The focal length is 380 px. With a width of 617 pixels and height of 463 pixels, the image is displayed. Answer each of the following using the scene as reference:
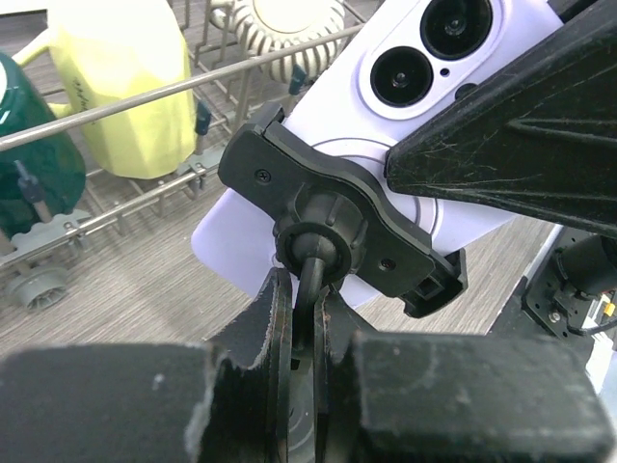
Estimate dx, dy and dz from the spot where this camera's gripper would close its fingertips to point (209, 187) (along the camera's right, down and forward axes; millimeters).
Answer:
(-87, -60, 195)

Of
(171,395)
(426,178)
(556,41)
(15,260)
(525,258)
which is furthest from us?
(525,258)

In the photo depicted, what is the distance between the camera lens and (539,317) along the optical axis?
1.327ft

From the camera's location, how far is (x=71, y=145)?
0.241 metres

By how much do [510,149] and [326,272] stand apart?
6.0 centimetres

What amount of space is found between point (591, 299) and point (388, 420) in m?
0.527

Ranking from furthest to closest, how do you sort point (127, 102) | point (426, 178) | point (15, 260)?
point (15, 260) > point (127, 102) > point (426, 178)

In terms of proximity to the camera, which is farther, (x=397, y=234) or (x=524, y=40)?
(x=397, y=234)

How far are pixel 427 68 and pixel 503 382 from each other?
0.091m

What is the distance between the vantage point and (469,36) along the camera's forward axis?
94 mm

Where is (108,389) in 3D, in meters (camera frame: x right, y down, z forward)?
(-0.017, 0.013, 0.032)

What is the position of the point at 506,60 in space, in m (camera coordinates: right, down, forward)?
(0.050, -0.044, 0.095)

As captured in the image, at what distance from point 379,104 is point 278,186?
39mm

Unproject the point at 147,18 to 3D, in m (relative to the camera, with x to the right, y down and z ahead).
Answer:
(-0.089, -0.118, 0.206)

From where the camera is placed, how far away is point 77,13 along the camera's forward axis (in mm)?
194

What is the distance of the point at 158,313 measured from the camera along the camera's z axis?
0.280 m

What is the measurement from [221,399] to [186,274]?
281 mm

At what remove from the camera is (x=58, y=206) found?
0.749 feet

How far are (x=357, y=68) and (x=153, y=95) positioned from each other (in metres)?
0.109

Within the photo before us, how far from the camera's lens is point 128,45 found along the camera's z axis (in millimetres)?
198

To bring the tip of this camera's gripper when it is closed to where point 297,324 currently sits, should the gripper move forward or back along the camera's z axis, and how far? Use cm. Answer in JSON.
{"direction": "back", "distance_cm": 4.3}

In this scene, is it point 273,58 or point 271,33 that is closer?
point 273,58

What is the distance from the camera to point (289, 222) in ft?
0.363

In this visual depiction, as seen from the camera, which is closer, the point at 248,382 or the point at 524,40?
the point at 248,382

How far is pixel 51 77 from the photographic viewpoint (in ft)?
1.105

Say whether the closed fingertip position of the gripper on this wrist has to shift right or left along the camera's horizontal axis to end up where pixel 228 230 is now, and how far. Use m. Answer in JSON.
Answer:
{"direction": "left", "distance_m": 0.028}

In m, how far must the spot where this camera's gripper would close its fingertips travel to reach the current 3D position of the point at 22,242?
0.156
